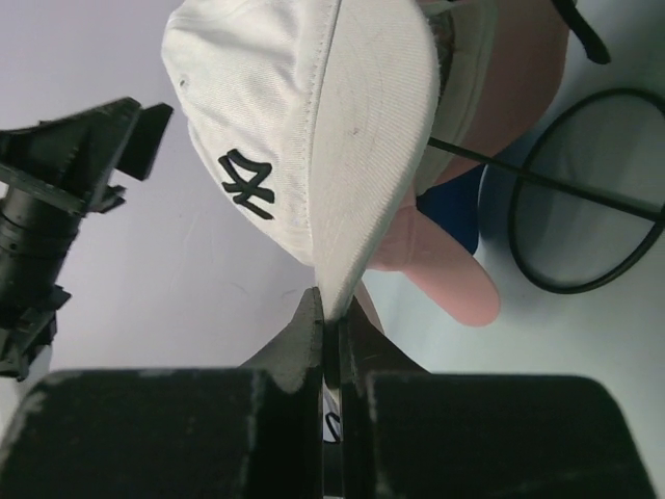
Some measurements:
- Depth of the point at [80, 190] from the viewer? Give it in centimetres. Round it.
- 29 cm
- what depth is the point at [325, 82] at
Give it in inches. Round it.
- 6 in
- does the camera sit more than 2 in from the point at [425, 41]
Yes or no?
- Yes
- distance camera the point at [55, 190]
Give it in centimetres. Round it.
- 28 cm
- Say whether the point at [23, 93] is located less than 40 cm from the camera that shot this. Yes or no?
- No
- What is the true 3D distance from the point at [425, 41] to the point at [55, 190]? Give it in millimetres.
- 282 mm
